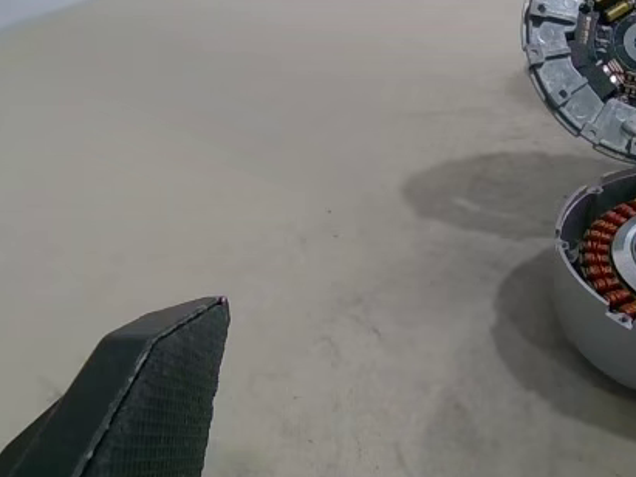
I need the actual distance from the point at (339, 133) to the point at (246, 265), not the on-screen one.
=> 105 mm
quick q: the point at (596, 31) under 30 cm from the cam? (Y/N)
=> Y
